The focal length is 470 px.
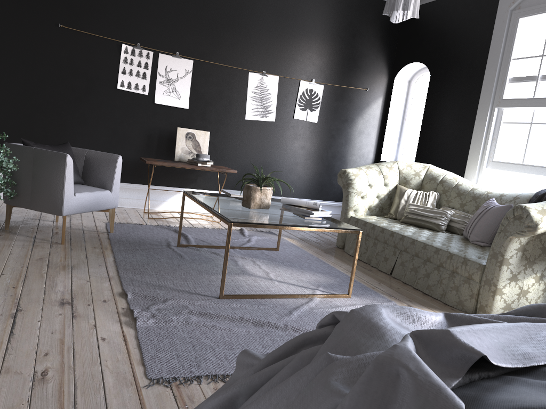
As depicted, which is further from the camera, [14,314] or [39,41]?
[39,41]

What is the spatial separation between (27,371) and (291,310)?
1.70m

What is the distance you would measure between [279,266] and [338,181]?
5.79 ft

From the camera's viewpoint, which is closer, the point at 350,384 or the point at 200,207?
the point at 350,384

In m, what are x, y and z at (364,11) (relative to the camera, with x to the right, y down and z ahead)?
(1.41, -3.09, 7.22)

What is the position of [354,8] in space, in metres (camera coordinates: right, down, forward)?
(1.24, -3.11, 7.14)

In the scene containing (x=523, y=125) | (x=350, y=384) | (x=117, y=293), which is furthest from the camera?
(x=523, y=125)

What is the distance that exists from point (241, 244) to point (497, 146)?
3.26 metres

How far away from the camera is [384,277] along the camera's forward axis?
459 centimetres

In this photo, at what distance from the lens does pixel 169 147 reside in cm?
646

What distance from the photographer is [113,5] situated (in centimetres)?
586

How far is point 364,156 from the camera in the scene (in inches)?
304

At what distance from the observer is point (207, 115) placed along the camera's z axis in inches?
259

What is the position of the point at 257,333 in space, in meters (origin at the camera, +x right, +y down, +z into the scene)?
(-0.09, 0.71, 2.82)

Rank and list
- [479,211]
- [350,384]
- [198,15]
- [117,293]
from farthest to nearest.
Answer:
[198,15], [479,211], [117,293], [350,384]

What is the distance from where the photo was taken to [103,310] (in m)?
2.85

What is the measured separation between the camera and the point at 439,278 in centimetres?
413

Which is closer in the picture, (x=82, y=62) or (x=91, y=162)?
(x=91, y=162)

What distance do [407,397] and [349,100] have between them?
6.95 meters

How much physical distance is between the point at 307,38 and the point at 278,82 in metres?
0.80

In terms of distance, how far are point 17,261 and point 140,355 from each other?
175cm

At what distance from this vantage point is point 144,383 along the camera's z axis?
6.95ft

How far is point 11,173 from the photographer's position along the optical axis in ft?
13.7
